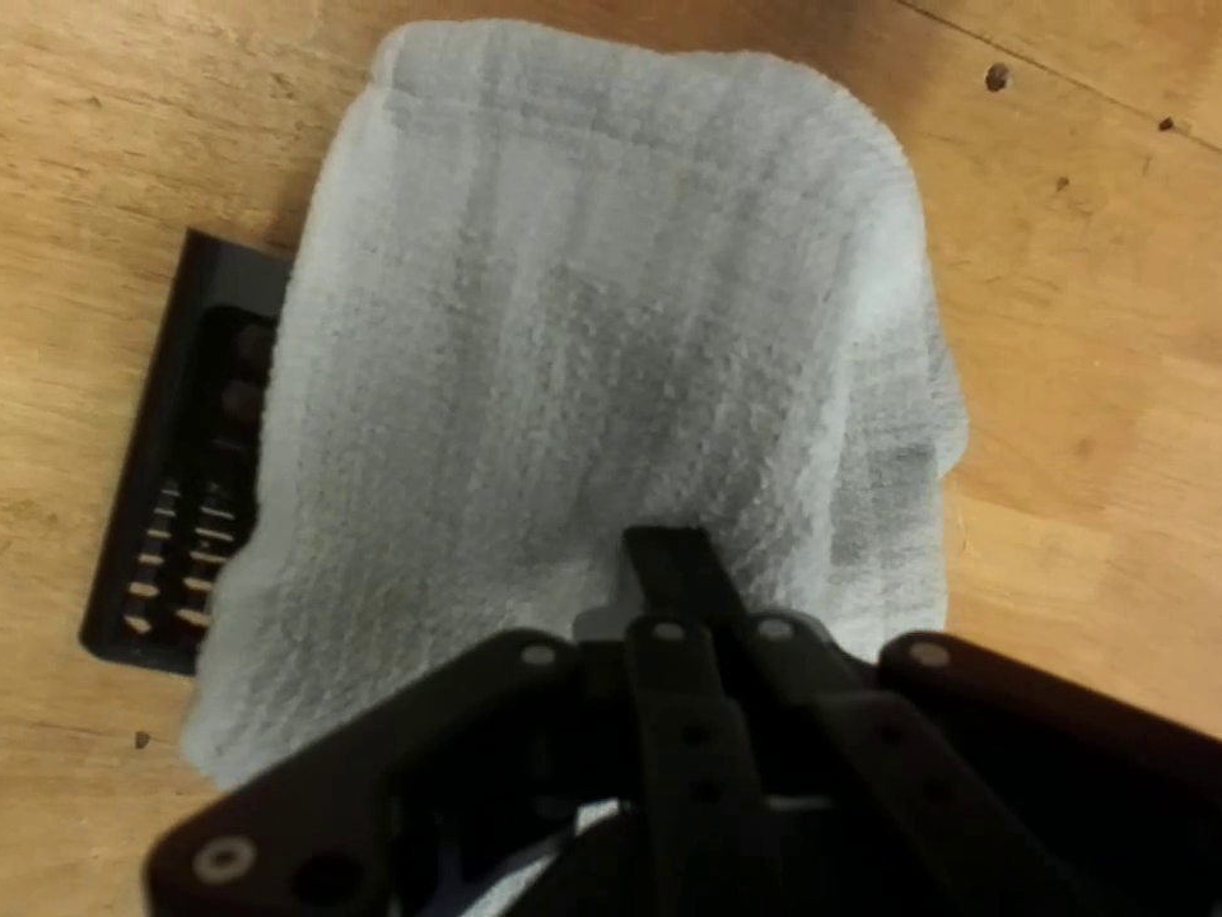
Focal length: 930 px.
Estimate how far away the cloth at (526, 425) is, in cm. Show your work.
Physical size ~ 12.5 cm
Opposite edges: (268, 392), (939, 478)
Size in the image = sqrt((939 - 268)**2 + (478 - 392)**2) = 676 px
Depth = focal length * physical size / size in the image = 930 * 12.5 / 676 = 17.2 cm
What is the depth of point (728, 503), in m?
0.159
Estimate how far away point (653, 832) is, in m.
0.081
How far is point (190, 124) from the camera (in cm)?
27.0
